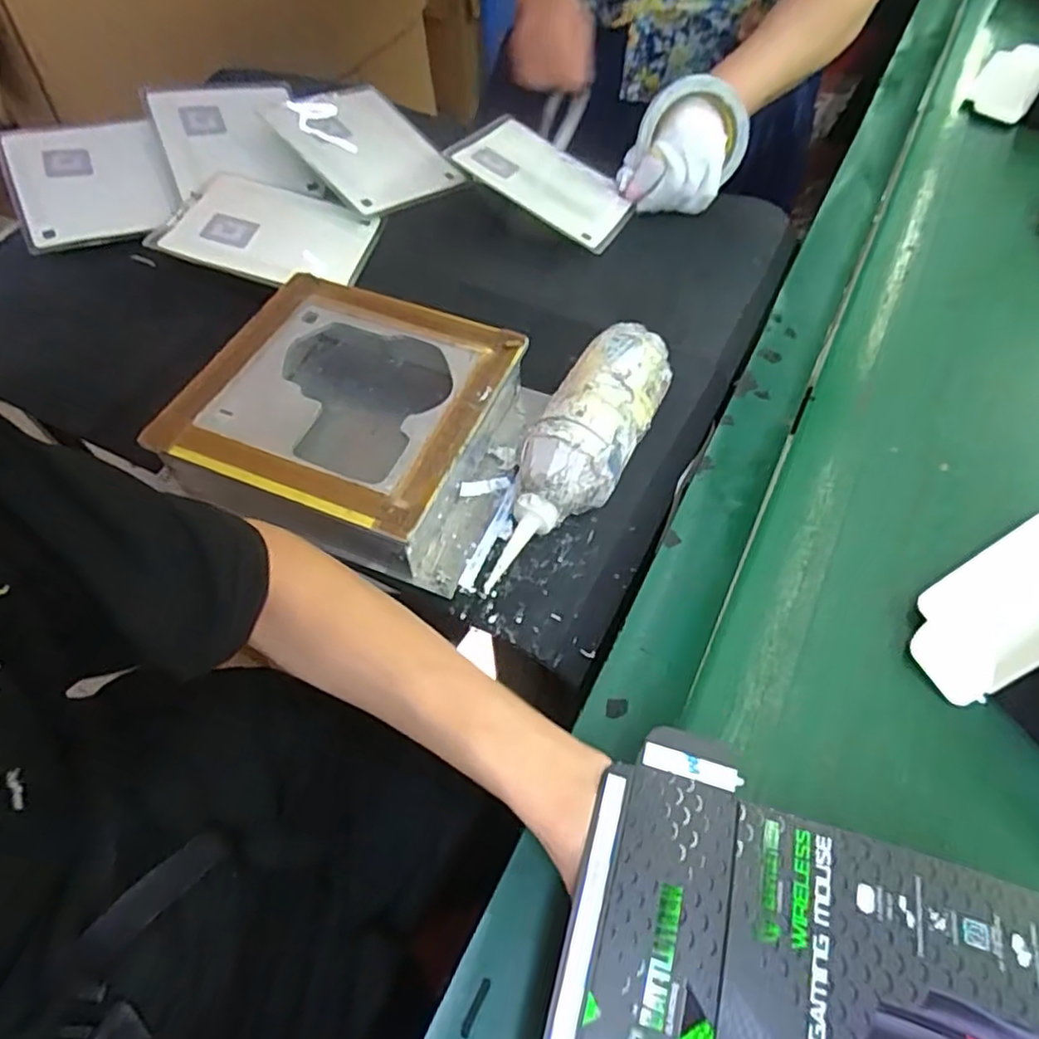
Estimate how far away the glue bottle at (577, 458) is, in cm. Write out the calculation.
Endpoints: (640, 323), (483, 597)
True size ≈ 23.1 cm
Size in pixels = √((640 - 483)² + (597 - 323)²) = 316 px
Focal length ≈ 660 px
Distance = focal length · true size / size in pixels = 660 · 23.1 / 316 = 48.2 cm
